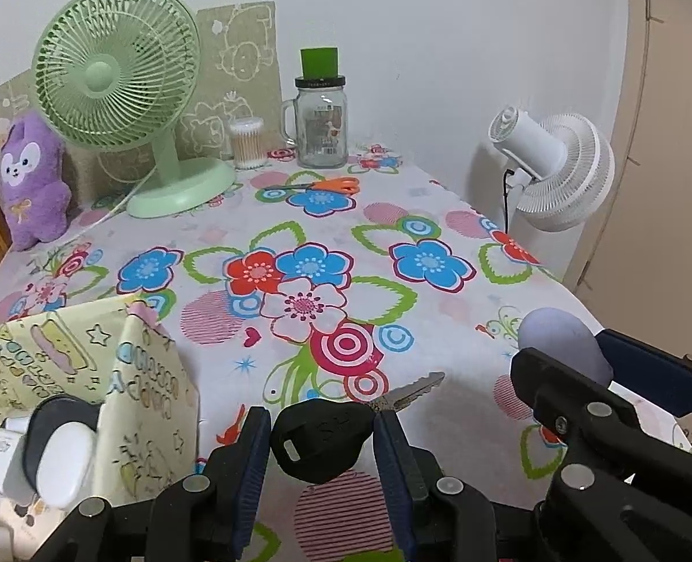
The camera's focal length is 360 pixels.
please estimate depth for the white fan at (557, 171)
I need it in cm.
That's 62.1 centimeters.
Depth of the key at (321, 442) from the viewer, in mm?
112 millimeters or so.
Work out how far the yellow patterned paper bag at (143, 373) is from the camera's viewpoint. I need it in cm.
That's 13.4 centimeters.
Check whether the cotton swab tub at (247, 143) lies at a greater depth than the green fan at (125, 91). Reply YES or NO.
YES
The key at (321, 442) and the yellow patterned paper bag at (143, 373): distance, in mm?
roughly 86 millimeters
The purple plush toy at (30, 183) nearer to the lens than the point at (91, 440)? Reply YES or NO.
NO
